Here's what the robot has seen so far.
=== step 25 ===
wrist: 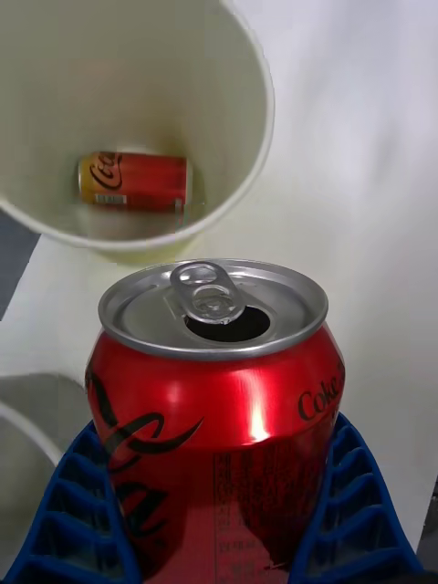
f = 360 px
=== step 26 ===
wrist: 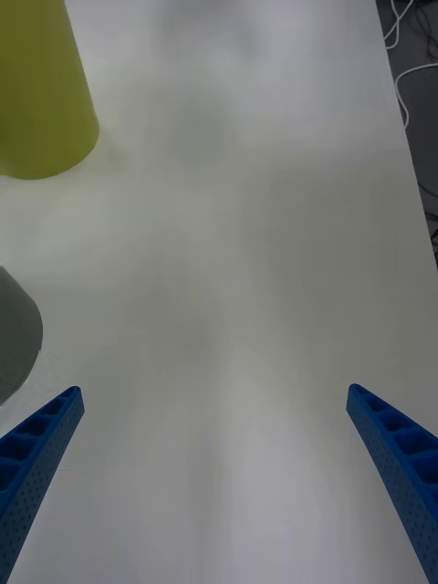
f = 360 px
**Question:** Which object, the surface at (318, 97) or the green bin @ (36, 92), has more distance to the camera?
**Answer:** the surface at (318, 97)

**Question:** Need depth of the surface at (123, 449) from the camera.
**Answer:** It's 336 millimetres away.

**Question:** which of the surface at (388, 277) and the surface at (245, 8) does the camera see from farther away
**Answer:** The surface at (245, 8) is farther.

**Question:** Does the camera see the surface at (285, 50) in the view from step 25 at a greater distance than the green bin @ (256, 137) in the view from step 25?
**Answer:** Yep

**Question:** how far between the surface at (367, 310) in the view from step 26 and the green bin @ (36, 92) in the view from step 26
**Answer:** It's about 424 millimetres.

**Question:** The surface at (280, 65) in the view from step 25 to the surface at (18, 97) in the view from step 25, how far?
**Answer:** Straight line: 384 millimetres.

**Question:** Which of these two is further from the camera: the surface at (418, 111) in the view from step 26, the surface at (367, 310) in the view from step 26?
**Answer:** It would be the surface at (418, 111) in the view from step 26.

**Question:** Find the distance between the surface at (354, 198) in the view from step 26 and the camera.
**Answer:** 449 millimetres.

